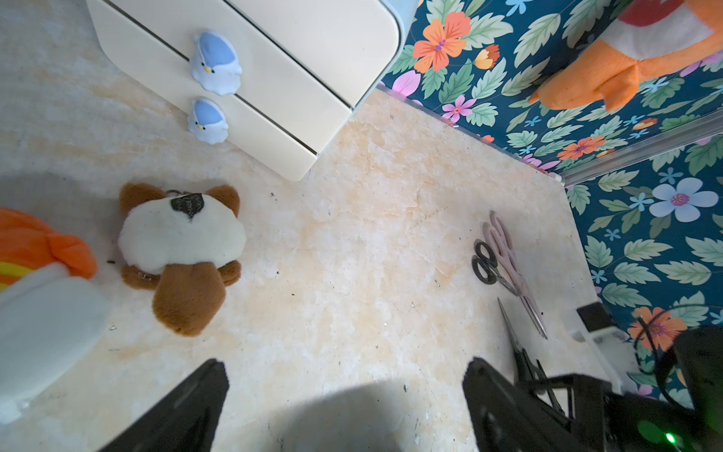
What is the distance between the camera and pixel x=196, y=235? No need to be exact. It's roughly 167 millimetres from the lens.
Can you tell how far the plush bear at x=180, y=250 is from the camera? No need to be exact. Depth: 162 millimetres.
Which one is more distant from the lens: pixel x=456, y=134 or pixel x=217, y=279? Pixel x=456, y=134 is further.
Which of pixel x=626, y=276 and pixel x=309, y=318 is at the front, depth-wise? Pixel x=309, y=318 is the nearer one.
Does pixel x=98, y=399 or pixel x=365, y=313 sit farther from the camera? Pixel x=365, y=313, it's more distant.
